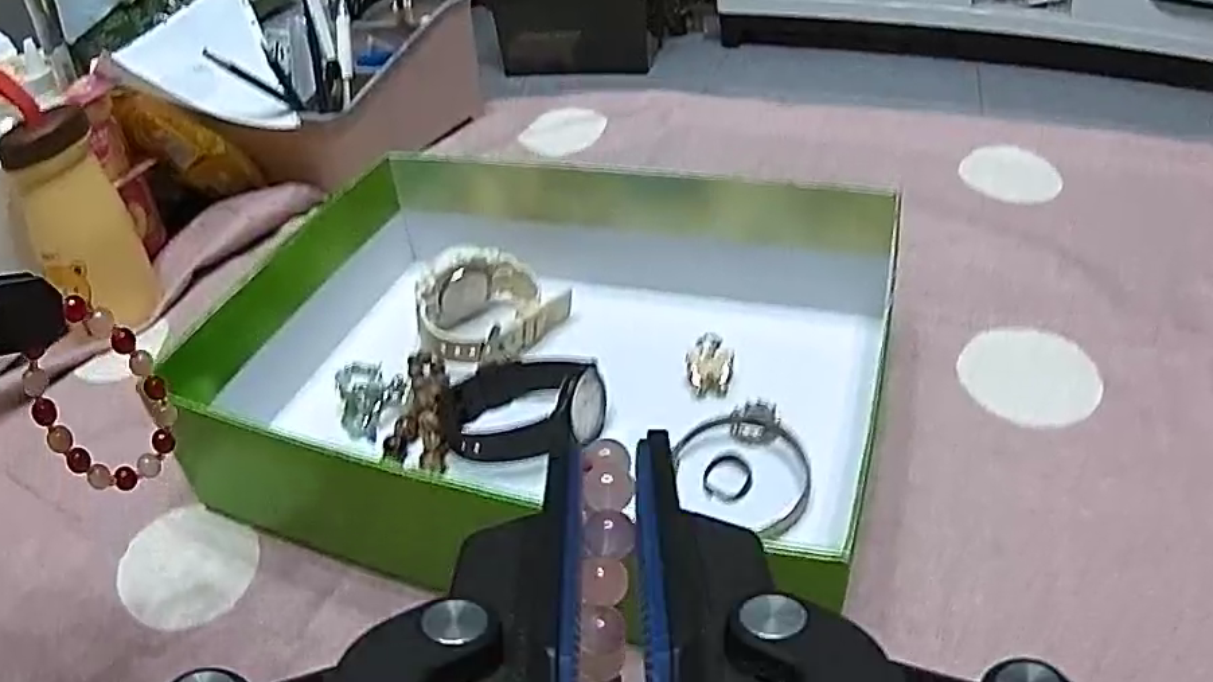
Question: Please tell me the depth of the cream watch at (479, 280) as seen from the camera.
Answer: 41.7 cm

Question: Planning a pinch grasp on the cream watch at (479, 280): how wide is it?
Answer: 7.6 cm

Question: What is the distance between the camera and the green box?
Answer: 39.6 cm

